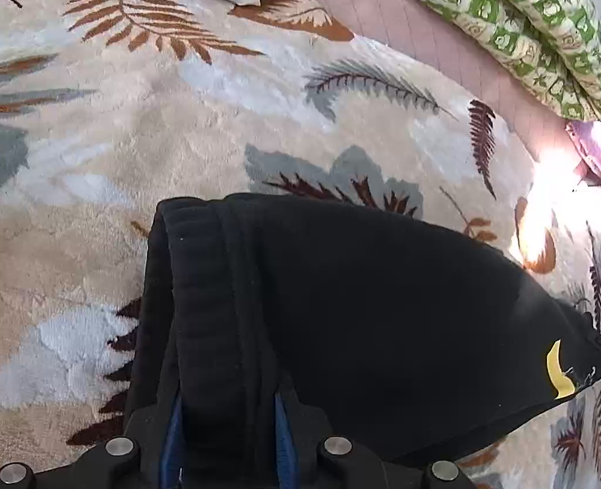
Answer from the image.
How far is the point at x=287, y=377 from me, looking through this camera? Use a full sentence. The estimated depth of the point at x=287, y=377 from the camera is 0.106 m.
distance the point at x=295, y=317 and the point at x=234, y=9
Use a full sentence. The Euclidean distance from the point at x=295, y=317 to the point at x=234, y=9 measures 0.309 m.
Which of these is closer to the viewer: the point at x=234, y=9 or the point at x=232, y=390? Use a full sentence. Of the point at x=234, y=9 and the point at x=232, y=390, nearest the camera position is the point at x=232, y=390.
Which of the point at x=289, y=415 or the point at x=295, y=317 is the shorter distance from the camera? Use a full sentence. When the point at x=289, y=415 and the point at x=295, y=317 are compared by distance to the camera, the closer is the point at x=289, y=415.
I want to know how far the point at x=289, y=415 is from the point at x=232, y=390. Use a full sentence. The segment joining the point at x=289, y=415 and the point at x=232, y=390 has a length of 0.018 m.
What is the depth value of the point at x=216, y=277? Use a full sentence. The camera is separated from the point at x=216, y=277 by 0.107 m.
distance from camera to the point at x=19, y=230? Use a full sentence. The depth at the point at x=19, y=230 is 0.117 m.
